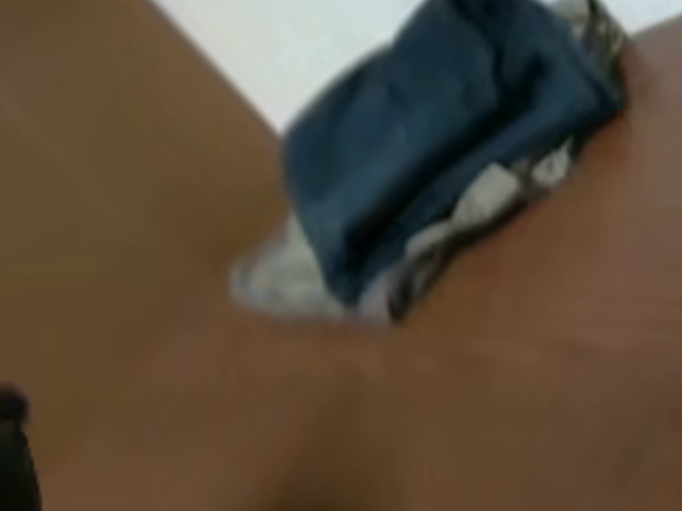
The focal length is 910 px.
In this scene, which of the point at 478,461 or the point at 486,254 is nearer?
the point at 478,461

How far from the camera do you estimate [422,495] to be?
18.33 inches

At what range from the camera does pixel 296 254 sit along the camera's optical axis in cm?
77.8

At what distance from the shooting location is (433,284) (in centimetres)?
63.4

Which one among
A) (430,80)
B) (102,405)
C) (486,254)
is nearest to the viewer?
(486,254)

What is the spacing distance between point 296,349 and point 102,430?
0.311 meters

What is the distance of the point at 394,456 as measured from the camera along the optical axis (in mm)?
510

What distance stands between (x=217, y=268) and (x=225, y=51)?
257mm

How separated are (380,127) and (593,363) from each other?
36.4 centimetres

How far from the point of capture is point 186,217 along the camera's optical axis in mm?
1118

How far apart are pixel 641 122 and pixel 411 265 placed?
0.603 feet

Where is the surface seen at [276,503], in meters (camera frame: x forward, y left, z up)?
(0.570, 0.035, -0.146)

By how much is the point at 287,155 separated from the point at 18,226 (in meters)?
0.372

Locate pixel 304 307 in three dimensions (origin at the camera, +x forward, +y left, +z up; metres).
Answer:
(0.744, 0.026, -0.039)

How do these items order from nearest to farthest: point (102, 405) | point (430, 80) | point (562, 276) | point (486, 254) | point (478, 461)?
point (478, 461) → point (562, 276) → point (486, 254) → point (430, 80) → point (102, 405)

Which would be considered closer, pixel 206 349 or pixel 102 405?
pixel 206 349

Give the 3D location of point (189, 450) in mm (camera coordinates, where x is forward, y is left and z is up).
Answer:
(743, 112, -148)

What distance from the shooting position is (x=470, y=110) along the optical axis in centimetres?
63.4

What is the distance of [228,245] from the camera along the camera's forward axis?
113.7 centimetres

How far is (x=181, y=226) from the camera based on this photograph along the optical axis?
1115mm

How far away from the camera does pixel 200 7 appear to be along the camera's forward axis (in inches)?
41.66

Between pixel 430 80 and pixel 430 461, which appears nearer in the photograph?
pixel 430 461

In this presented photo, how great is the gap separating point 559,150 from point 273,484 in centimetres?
28.4
